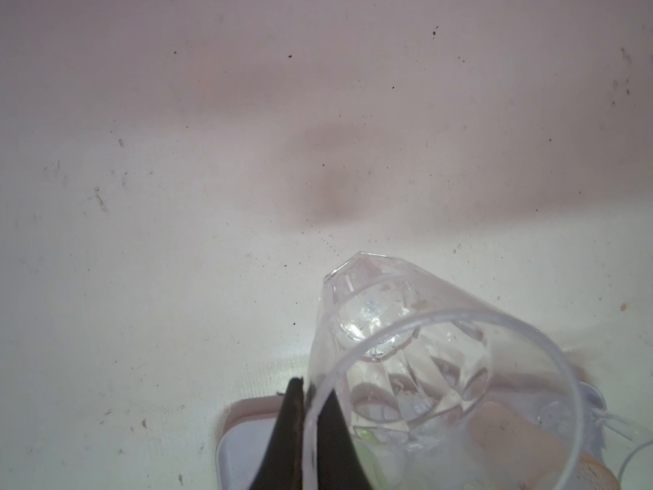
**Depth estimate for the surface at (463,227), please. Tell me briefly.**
Seen from the camera, the surface at (463,227) lies at a depth of 266 mm.

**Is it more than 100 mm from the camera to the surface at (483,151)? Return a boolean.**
true

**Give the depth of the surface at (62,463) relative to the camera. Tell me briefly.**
Seen from the camera, the surface at (62,463) lies at a depth of 243 mm.

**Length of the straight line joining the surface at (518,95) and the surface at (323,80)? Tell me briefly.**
Taking depth into account, the surface at (518,95) and the surface at (323,80) are 177 mm apart.

